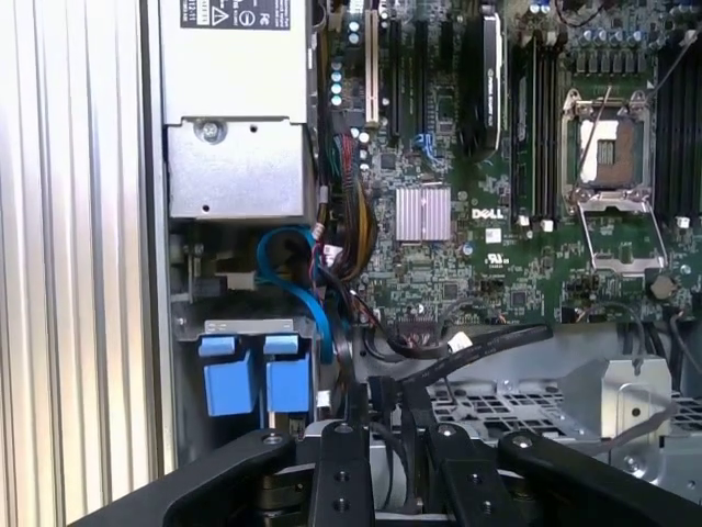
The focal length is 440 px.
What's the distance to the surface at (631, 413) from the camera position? about 28.5 centimeters
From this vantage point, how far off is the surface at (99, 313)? about 36.2 centimeters
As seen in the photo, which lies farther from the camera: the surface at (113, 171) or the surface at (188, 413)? the surface at (113, 171)
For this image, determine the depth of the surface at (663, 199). about 35.3 centimeters
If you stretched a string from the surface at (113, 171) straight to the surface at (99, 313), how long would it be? about 11.9 centimeters
